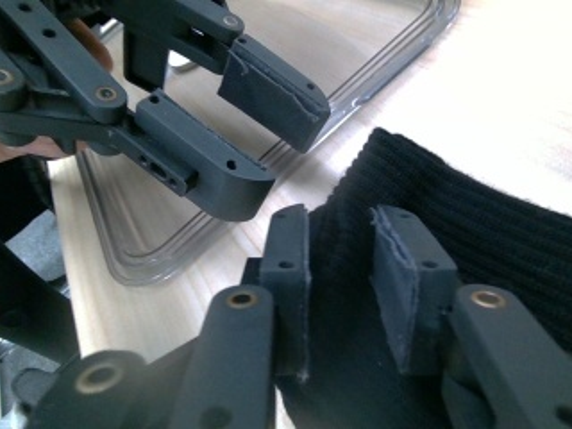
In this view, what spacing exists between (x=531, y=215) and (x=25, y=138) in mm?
135

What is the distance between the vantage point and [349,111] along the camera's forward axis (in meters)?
0.17

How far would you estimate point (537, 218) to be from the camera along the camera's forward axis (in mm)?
87

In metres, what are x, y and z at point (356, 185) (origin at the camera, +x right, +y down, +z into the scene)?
(0.021, -0.009, 0.111)

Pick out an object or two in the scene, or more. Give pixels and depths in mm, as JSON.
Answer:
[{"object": "cloth", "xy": [535, 260], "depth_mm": 84}]

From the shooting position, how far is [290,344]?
0.07m

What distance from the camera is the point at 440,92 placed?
151mm

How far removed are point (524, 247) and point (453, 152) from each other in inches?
2.25

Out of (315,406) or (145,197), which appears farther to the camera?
(145,197)

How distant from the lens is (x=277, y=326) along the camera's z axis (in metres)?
0.07

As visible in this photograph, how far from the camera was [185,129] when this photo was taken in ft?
0.34

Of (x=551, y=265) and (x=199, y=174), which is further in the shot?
(x=199, y=174)

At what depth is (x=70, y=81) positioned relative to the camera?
0.10 m

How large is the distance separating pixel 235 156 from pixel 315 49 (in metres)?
0.12

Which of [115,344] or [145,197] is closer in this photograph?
[115,344]

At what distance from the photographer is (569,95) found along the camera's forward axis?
0.407ft

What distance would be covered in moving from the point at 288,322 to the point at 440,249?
0.03 meters

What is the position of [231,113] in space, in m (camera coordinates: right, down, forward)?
(-0.029, -0.054, 0.209)
